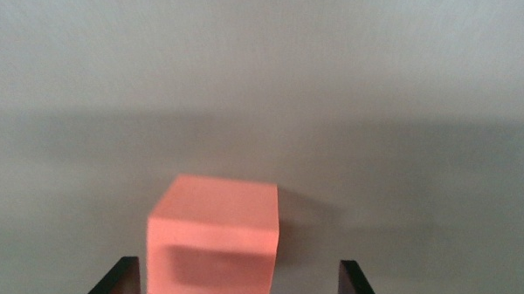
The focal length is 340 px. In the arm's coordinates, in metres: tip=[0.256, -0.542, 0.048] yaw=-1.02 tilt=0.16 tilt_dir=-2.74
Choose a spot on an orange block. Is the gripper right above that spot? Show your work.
Orange block: pixel (212, 250)
Going straight down, the gripper lands at: (239, 276)
Error right in the picture ≈ -0.011 m
Error up in the picture ≈ 0.017 m
Picture right, in the arm's axes = (cos(yaw), sin(yaw)) = (cos(-1.02), sin(-1.02)) = (0.523, -0.852)
Picture up, in the arm's axes = (-sin(yaw), cos(yaw)) = (0.852, 0.523)
Move = error right · picture right + error up · picture up = -0.011 · (0.523, -0.852) + 0.017 · (0.852, 0.523) = (0.009, 0.018) m
New position = tip + move = (0.256, -0.542) + (0.009, 0.018) = (0.265, -0.524) m
Length of the move = √(0.009² + 0.018²) = 0.02012 m
Lined up (within 0.02 m)? 0.02012 ≥ 0.02, so no
